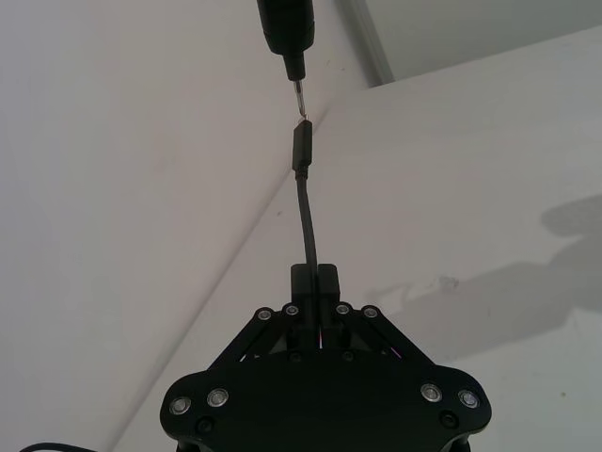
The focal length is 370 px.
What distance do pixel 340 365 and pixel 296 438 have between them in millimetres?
25

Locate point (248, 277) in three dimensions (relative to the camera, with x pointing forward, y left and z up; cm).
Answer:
(46.9, 6.5, -6.3)

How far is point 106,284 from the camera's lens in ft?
1.369

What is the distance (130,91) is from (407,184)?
0.356 meters

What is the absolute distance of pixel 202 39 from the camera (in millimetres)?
509

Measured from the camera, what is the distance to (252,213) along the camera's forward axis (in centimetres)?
58.9

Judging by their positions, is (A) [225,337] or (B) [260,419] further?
(A) [225,337]

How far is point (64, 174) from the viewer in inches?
15.21

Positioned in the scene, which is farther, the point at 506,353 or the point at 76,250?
the point at 76,250

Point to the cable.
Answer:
[308, 221]

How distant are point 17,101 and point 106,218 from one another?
0.462 ft

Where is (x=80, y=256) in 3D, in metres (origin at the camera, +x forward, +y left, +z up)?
(0.396, 0.237, -0.031)

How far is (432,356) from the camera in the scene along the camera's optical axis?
29.3 cm

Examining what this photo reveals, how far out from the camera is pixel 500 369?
26.7cm

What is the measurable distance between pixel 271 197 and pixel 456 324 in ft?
1.264

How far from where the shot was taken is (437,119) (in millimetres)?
564

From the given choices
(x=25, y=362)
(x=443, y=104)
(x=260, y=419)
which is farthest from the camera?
(x=443, y=104)

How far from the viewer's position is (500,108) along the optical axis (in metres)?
0.512
